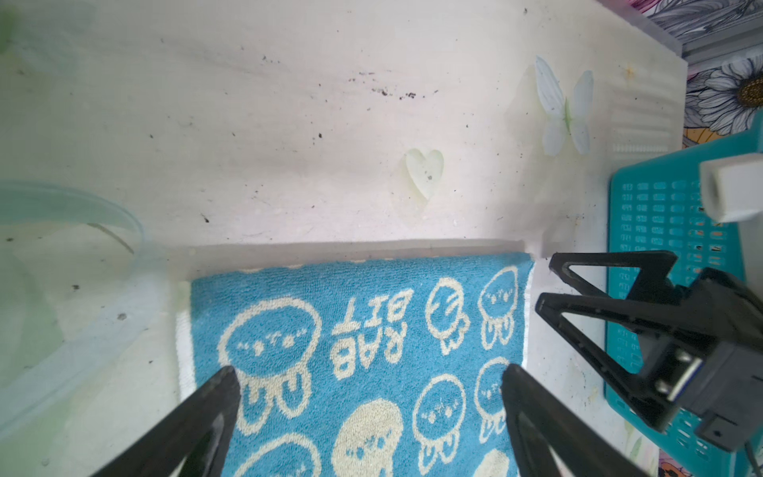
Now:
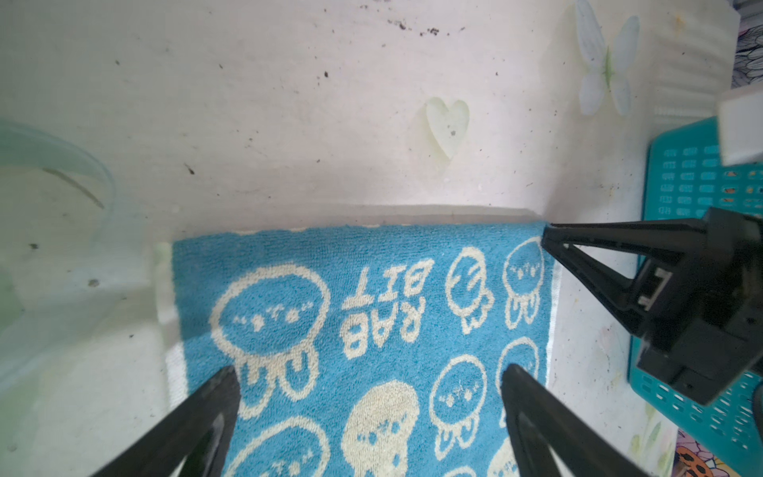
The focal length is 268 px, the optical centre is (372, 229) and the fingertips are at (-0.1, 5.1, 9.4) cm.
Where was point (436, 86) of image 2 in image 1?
[414, 139]
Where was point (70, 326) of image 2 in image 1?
[100, 354]
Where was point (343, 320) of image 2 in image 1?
[333, 345]
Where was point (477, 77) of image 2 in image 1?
[450, 130]
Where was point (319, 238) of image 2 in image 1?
[313, 274]
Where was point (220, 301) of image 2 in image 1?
[228, 330]
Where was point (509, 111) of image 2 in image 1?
[479, 156]
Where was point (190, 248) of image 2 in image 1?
[206, 286]
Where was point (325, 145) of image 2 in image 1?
[319, 193]
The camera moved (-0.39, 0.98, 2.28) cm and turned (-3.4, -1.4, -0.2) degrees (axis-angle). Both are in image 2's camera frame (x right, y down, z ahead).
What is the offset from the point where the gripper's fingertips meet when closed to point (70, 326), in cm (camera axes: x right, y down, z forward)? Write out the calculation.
Same point in image 1: (100, 354)
Lens distortion: small
With the camera's turn undone = (100, 354) rotated by (3.4, 1.4, 0.2) degrees = (119, 332)
Disparity in x = 119 - 70 = 49 px
Pixels from centre = 119 - 372 = -253 px
Depth = (focal length × move right - pixels from centre × move ahead) / disparity = (268 × (-0.39) - (-253) × 2.28) / 49 = (-104.52 - (-576.84)) / 49 = 472.32 / 49 = 9.6 cm
Right of the camera ≈ -10.9 cm
Down from the camera ≈ 3.3 cm
Offset = (right, down, depth) - fingertips = (-10.9, 3.3, 9.6) - (-0.1, 5.1, 9.4) = (-10.8, -1.8, 0.2) cm
Between the fingers? no
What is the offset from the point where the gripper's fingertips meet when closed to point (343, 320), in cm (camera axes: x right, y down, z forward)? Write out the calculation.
Same point in image 1: (333, 345)
Lens distortion: small
With the camera's turn undone = (333, 345) rotated by (3.4, 1.4, 0.2) degrees = (340, 326)
Disparity in y = 326 - 320 = 6 px, too small to triangulate
Estimated depth ≈ 14.2 cm
Right of the camera ≈ -1.5 cm
Down from the camera ≈ 4.5 cm
Offset = (right, down, depth) - fingertips = (-1.5, 4.5, 14.2) - (-0.1, 5.1, 9.4) = (-1.4, -0.6, 4.8) cm
Between the fingers? no
